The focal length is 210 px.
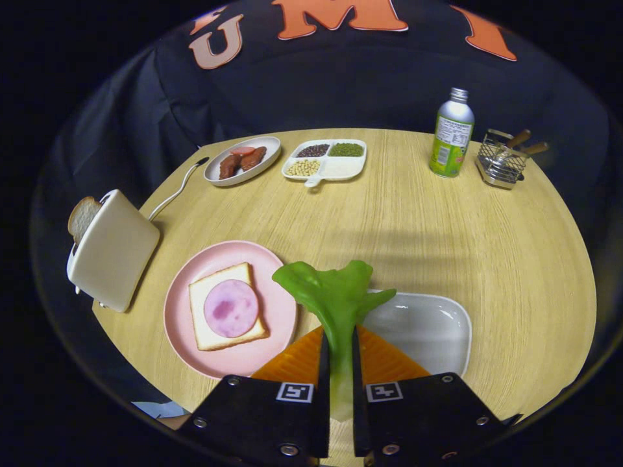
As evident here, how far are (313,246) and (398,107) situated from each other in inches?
20.87

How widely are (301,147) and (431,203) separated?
33.1 cm

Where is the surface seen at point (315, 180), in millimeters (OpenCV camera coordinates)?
(4, -104, 356)

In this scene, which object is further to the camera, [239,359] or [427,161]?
[427,161]

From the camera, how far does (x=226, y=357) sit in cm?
20.0

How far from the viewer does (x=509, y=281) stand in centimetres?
18.1

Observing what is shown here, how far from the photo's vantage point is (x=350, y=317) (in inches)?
5.45

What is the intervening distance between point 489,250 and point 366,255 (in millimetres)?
180

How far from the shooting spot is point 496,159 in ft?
0.805

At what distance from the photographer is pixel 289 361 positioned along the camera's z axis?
0.093 m

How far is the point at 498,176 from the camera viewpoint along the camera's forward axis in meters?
0.263

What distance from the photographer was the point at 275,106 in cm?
64.0

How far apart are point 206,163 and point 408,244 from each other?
0.632 metres

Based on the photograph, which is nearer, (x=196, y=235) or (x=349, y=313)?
(x=349, y=313)

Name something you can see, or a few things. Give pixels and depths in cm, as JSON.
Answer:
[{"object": "white tray", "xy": [433, 325], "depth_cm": 17.7}, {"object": "pink plate", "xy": [180, 318], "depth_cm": 23.9}, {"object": "leafy greens", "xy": [333, 293], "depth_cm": 15.8}]

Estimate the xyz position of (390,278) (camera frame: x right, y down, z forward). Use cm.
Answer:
(9.4, 6.2, 23.8)

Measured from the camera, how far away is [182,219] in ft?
1.363

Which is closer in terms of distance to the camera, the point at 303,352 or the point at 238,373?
the point at 303,352
